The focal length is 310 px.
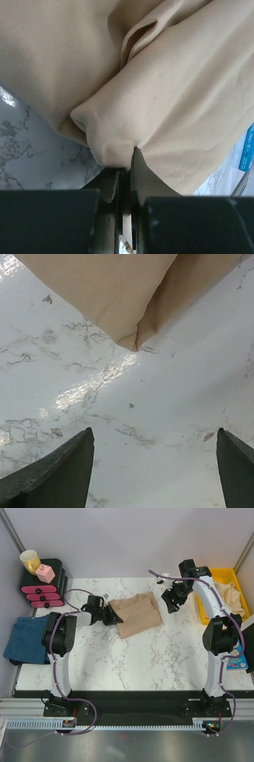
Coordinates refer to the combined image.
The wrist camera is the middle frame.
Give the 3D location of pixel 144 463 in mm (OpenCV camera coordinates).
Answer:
(18, 84, 309)

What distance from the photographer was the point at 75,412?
303mm

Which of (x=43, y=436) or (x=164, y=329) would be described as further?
(x=43, y=436)

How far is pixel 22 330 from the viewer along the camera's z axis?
285 millimetres

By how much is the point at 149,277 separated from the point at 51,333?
11.9cm

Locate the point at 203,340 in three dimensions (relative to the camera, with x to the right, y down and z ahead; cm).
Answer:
(6.6, -3.5, 26.2)

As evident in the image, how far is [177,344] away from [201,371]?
3.2cm

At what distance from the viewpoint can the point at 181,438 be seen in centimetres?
29.4

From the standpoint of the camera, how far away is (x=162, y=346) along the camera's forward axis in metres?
0.27

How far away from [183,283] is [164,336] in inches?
1.85

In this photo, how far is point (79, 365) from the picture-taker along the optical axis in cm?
28.8

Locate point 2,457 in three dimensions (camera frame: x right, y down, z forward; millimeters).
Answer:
(-131, 81, 333)

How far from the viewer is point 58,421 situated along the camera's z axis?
0.31m

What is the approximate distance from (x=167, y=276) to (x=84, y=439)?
0.15m

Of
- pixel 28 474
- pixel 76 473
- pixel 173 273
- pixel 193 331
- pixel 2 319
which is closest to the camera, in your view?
pixel 28 474

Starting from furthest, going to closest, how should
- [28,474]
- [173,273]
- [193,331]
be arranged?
1. [193,331]
2. [173,273]
3. [28,474]

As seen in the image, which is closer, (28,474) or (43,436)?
(28,474)

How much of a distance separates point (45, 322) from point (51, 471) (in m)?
0.21

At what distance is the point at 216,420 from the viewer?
0.28 meters

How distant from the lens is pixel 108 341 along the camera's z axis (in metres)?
0.28

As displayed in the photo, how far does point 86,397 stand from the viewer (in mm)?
296

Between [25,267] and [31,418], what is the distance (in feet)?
0.46

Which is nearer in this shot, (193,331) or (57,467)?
(57,467)
